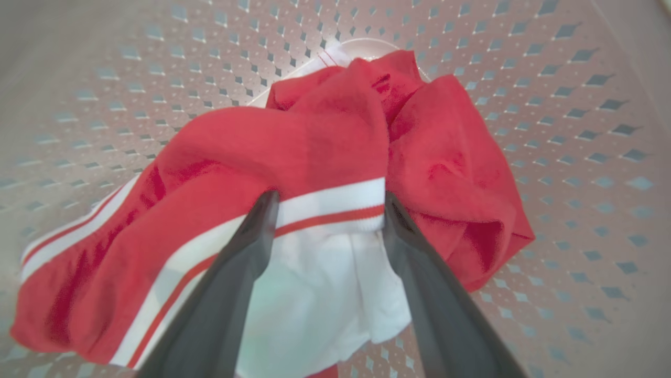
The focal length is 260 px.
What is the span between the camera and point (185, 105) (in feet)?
0.45

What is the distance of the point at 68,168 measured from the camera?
11.1 centimetres

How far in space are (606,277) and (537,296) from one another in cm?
3.2

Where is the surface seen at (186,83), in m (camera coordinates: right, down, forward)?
(-0.075, -0.049, 0.125)

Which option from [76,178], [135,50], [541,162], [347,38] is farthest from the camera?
[347,38]

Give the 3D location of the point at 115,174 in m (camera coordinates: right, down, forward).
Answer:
(-0.121, -0.004, 0.135)

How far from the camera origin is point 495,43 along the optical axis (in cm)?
12.5

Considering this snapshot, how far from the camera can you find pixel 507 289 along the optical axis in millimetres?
145

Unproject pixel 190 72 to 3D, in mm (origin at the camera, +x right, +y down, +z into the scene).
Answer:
(-71, -53, 122)

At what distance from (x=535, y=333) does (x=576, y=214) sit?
6.4cm

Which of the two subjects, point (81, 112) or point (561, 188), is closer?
point (81, 112)

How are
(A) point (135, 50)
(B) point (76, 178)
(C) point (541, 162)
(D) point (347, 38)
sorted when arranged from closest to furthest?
(A) point (135, 50) → (B) point (76, 178) → (C) point (541, 162) → (D) point (347, 38)

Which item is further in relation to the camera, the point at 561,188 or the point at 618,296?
the point at 561,188

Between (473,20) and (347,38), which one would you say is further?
(347,38)

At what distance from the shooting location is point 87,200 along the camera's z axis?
0.426ft

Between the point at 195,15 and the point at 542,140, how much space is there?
0.18 meters

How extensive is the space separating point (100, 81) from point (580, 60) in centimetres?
19.3

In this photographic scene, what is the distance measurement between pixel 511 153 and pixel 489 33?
0.07 meters

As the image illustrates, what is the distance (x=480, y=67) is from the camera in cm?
14.1

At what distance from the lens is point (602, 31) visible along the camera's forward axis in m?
0.09

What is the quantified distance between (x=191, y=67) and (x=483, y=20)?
0.472 feet

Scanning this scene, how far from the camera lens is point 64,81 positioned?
0.09 metres

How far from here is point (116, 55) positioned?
0.299 ft
